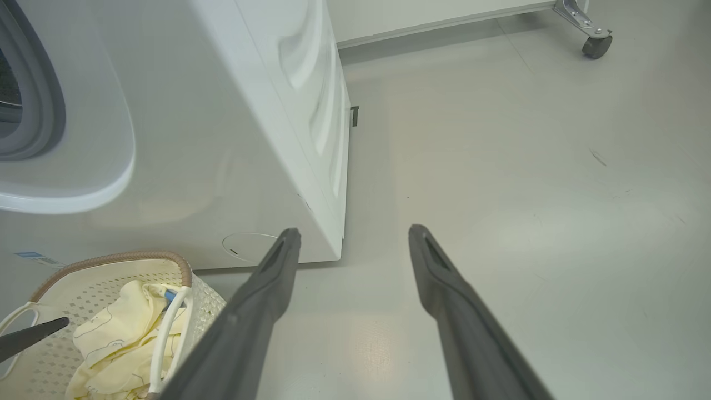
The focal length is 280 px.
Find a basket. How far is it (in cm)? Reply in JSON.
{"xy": [82, 288], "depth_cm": 40.4}
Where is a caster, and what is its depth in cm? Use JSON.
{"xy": [596, 46], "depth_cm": 59.1}
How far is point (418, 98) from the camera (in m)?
0.660
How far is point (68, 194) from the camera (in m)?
0.325
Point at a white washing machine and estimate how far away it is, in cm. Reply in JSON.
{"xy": [176, 114], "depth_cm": 20.4}
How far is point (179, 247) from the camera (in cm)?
39.2
